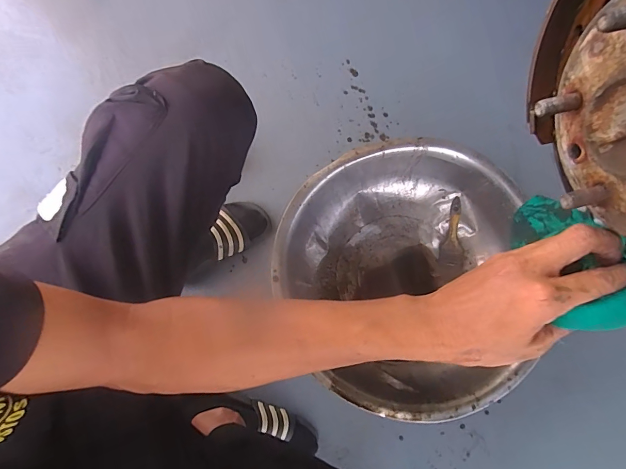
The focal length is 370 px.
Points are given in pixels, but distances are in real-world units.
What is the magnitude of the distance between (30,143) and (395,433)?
103.2 cm

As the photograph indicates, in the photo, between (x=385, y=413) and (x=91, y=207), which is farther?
(x=385, y=413)

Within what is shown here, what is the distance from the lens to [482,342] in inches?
9.99

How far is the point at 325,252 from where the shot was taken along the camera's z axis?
31.81 inches

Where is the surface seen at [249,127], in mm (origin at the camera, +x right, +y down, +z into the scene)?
(-70, -119, 415)

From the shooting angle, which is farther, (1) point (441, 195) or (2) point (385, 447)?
(1) point (441, 195)

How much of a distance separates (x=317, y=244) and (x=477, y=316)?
0.549 meters

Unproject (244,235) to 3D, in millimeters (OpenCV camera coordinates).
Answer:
(-144, 2, 804)

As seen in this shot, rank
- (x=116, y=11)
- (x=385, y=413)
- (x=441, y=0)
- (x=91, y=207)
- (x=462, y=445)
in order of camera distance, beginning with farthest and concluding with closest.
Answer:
(x=441, y=0) > (x=116, y=11) > (x=462, y=445) > (x=385, y=413) > (x=91, y=207)

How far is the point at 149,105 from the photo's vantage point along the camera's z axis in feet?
1.148

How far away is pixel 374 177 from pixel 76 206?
0.566m

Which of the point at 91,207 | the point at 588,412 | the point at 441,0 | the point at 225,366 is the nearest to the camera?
the point at 225,366

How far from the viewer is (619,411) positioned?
0.777 metres

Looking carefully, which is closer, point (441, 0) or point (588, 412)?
point (588, 412)

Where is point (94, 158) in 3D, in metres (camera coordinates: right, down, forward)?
(-0.202, -0.071, 0.360)

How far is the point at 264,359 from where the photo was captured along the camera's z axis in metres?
0.299

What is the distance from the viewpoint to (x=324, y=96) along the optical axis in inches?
37.33

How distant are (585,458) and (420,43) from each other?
1963 mm

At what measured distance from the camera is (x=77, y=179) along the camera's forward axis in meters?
0.364

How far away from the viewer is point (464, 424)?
2.353 ft

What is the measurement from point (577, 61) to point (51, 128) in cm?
106.1

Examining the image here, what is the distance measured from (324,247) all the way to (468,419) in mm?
455

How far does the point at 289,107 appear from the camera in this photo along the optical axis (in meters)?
0.933
